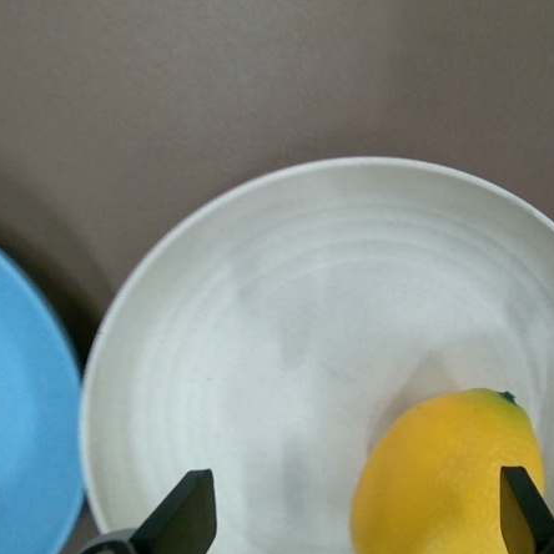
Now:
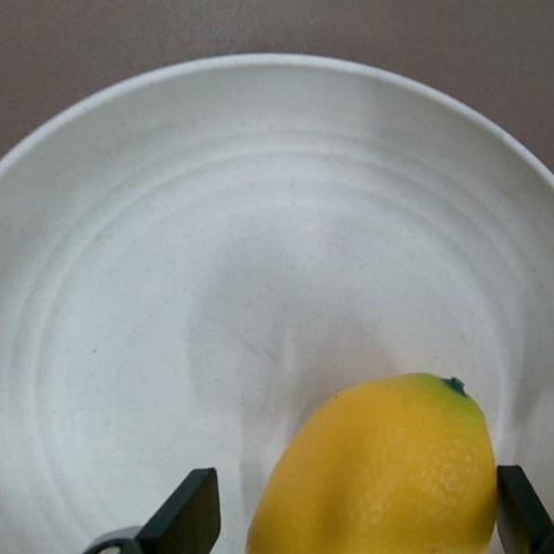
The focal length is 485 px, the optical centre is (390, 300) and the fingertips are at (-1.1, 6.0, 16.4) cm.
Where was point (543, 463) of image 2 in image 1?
out of view
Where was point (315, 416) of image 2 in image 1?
[397, 423]
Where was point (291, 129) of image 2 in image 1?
[365, 204]
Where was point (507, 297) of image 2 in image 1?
[533, 327]
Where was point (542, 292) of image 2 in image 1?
out of view
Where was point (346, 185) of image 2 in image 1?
[406, 243]
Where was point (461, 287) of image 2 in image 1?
[497, 320]
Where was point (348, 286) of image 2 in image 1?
[409, 322]
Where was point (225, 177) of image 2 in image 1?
[312, 241]
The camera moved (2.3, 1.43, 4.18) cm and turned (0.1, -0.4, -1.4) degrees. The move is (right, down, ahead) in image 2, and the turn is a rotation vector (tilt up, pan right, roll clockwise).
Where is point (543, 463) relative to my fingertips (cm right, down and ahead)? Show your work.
In image 1: out of view, so can't triangulate
Estimated depth ≈ 17.1 cm
Right of the camera = (x − centre x) × depth / focal length = (543 − 390) × 17.1 / 485 = 5.4 cm
Down from the camera = (y − centre y) × depth / focal length = (463 − 300) × 17.1 / 485 = 5.7 cm
Offset = (right, down, depth) − fingertips = (5.4, 5.7, 17.1) − (-1.1, 6.0, 16.4) = (6.5, -0.3, 0.7) cm
Is that point where the fingertips would close? no
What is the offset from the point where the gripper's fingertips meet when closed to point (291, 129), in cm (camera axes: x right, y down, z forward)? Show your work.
In image 1: (365, 204)
Lens distortion: small
With the camera's turn undone = (365, 204) rotated by (-0.1, 0.4, 1.4) degrees = (371, 204)
Disparity in x = 371 − 291 = 80 px
Pixels from centre = 371 − 390 = -19 px
Depth = (focal length × move right − pixels from centre × move ahead) / disparity = (485 × 2.3 − (-19) × 4.18) / 80 = (1115.5 − (-79.42)) / 80 = 1194.92 / 80 = 14.9 cm
Right of the camera = (x − centre x) × depth / focal length = (291 − 390) × 14.9 / 485 = -3.0 cm
Down from the camera = (y − centre y) × depth / focal length = (129 − 300) × 14.9 / 485 = -5.3 cm
Offset = (right, down, depth) − fingertips = (-3.0, -5.3, 14.9) − (-1.1, 6.0, 16.4) = (-1.9, -11.3, -1.5) cm
Is that point where the fingertips would close? no
